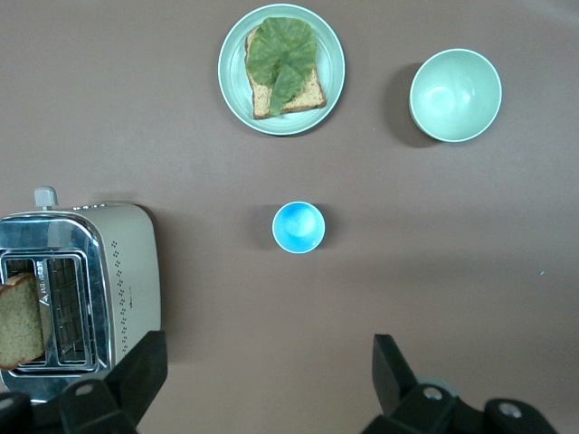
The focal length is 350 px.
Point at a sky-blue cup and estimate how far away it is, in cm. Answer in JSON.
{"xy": [298, 226], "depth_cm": 59.1}
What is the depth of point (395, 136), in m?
0.58
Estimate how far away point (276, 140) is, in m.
0.58
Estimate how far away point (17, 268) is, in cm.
43.4
